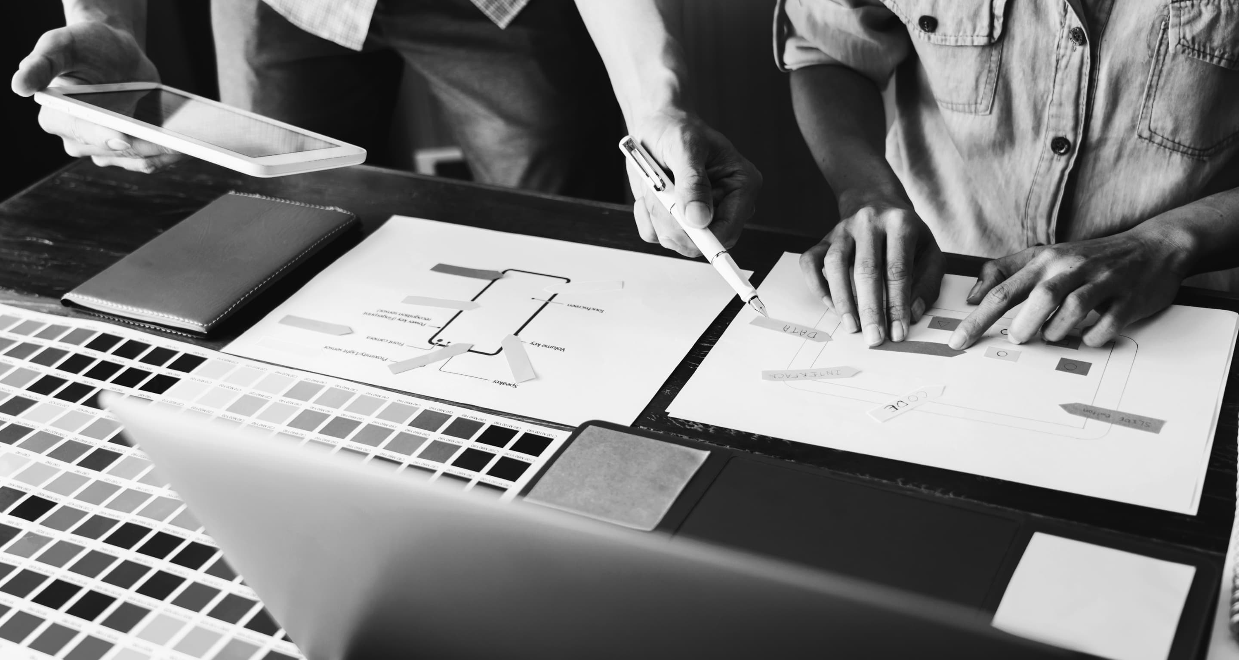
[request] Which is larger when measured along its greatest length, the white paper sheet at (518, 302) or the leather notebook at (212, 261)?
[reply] the white paper sheet
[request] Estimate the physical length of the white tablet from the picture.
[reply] 19.7 cm
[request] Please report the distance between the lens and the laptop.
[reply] 51.0 cm
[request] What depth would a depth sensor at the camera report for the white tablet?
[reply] 85.6 cm
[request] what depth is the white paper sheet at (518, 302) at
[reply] 86.0 cm
